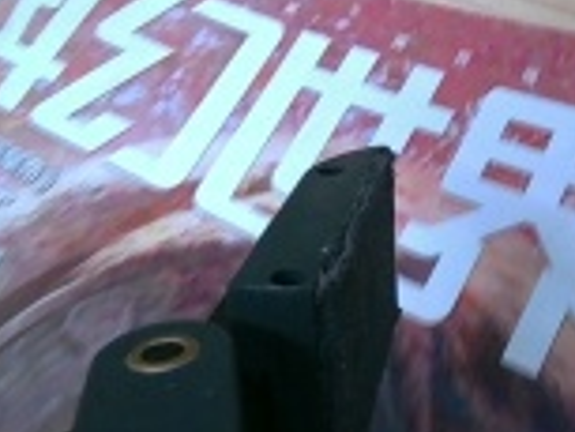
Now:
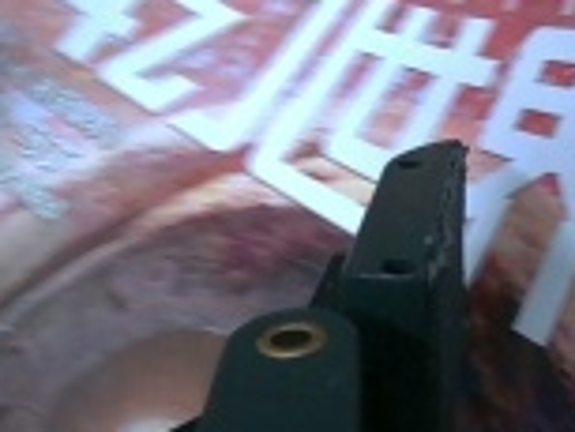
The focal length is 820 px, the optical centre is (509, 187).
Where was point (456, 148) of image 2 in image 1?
moved
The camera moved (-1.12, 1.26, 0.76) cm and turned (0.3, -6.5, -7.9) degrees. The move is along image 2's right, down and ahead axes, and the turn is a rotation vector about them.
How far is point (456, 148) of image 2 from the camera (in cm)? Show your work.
In image 1: it moved, so can't triangulate
Depth by eye ≈ 9.7 cm
